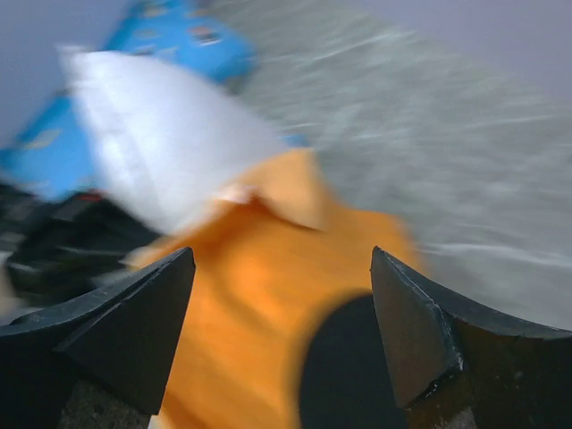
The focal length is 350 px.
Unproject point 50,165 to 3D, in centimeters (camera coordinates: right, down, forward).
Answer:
(-48.0, -9.3, 68.8)

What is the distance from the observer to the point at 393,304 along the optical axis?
4.47 inches

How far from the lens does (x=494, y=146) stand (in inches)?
19.62

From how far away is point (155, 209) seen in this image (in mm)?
315

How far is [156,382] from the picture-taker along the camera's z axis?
0.111 m

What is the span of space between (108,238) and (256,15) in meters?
0.617

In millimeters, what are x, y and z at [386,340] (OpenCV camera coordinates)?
(33, 45, 123)

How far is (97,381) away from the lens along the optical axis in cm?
7.8

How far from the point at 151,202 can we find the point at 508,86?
51.9cm

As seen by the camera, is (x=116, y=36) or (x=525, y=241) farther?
(x=116, y=36)

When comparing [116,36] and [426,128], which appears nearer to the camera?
[426,128]

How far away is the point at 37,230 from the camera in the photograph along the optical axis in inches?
10.69

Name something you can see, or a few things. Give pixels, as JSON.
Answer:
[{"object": "orange pillowcase", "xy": [259, 331]}]

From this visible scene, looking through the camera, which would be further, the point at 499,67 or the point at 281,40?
the point at 281,40

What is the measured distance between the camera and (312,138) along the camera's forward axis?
1.981ft

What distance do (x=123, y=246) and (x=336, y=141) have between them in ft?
1.275

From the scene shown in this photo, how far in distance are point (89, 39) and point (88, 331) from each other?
799 mm

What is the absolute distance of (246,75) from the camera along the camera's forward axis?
667mm
